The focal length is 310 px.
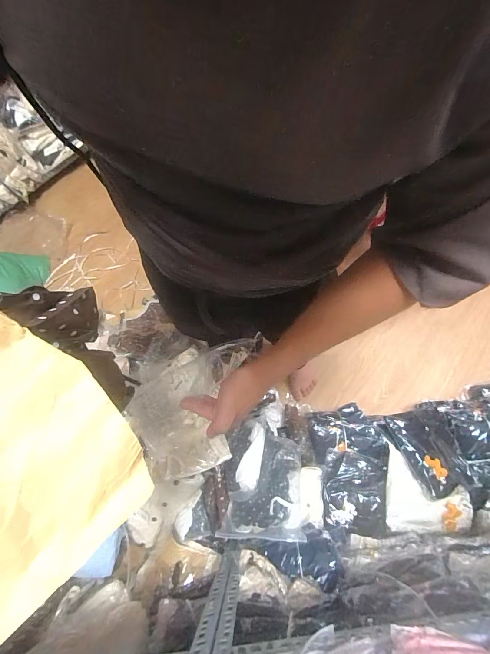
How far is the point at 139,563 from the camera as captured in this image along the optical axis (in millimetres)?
892

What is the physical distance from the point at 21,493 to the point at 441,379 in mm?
1480

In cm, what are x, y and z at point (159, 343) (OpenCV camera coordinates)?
(-29.4, 5.6, 107.2)

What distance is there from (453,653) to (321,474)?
1.971ft

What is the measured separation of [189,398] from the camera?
1.451 feet

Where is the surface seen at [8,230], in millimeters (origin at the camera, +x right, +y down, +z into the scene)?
(-1127, -458, 1489)

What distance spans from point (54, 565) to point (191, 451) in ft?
2.267

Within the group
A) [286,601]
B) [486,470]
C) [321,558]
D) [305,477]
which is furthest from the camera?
[486,470]

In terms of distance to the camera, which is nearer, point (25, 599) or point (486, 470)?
point (25, 599)

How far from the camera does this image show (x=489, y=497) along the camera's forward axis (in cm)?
109.6

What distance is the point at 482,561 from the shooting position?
0.765 m

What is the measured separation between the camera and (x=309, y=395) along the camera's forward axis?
4.177 ft

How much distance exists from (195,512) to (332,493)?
1.455ft

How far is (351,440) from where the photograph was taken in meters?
1.097

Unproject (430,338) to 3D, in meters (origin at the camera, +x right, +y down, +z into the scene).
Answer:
(0.810, 0.048, 1.370)

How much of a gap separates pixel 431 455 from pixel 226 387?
101.1 centimetres

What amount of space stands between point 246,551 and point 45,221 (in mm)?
1644

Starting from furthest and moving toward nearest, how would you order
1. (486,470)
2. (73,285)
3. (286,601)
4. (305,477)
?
(73,285), (486,470), (305,477), (286,601)

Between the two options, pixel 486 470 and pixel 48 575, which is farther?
pixel 486 470

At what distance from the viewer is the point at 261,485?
897 mm

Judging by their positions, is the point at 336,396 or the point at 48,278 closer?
the point at 336,396

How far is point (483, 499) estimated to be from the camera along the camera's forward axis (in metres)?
1.056

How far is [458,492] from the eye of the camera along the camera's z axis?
1042mm
